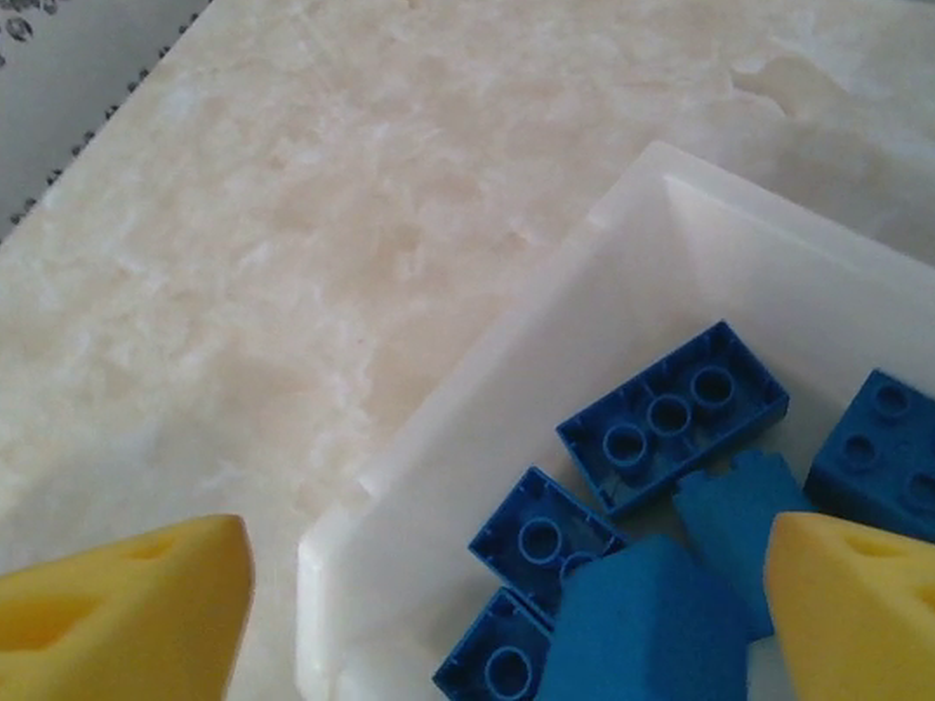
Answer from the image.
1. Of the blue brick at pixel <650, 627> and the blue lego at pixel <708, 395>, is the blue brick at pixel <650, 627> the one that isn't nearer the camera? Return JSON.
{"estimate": "no"}
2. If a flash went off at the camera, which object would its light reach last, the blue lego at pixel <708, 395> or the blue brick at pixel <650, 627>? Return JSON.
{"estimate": "the blue lego"}
